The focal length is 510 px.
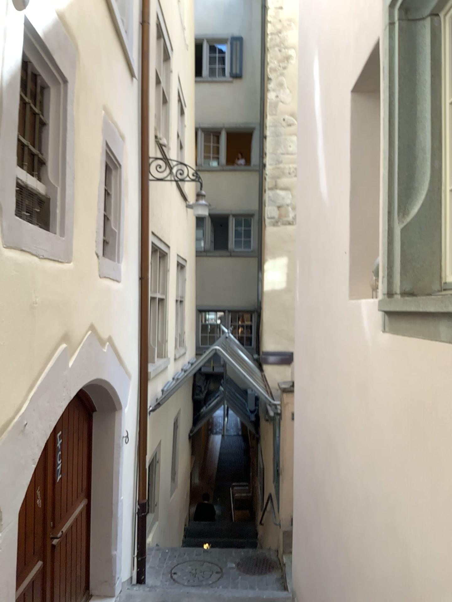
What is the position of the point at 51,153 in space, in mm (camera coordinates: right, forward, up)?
(-999, 2887, 836)

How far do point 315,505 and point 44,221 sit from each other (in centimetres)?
279

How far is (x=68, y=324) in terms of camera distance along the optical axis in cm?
308

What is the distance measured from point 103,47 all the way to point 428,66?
2652mm

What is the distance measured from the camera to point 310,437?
13.4ft

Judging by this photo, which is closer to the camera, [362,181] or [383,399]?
[383,399]

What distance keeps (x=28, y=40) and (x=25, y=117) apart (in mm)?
394

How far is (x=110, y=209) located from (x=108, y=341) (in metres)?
1.08

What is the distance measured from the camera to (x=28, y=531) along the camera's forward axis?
3.30 meters

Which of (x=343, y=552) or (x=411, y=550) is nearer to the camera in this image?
(x=411, y=550)

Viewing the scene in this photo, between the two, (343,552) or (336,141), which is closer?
(343,552)

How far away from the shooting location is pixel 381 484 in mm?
2158

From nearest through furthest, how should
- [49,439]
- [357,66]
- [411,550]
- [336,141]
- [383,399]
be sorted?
[411,550] → [383,399] → [357,66] → [336,141] → [49,439]

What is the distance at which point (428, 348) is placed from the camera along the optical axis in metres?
1.66

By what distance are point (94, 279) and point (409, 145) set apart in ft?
7.81

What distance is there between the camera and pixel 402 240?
83.8 inches

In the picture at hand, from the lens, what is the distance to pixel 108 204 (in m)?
4.09

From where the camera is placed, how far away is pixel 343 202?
295cm

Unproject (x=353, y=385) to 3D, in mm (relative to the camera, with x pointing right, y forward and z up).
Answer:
(680, 2727, -466)

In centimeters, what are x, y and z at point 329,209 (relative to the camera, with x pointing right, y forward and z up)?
(66, 326, 58)

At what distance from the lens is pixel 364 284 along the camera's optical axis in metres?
2.65

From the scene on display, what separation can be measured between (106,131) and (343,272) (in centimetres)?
220

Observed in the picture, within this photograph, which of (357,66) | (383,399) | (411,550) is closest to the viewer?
(411,550)
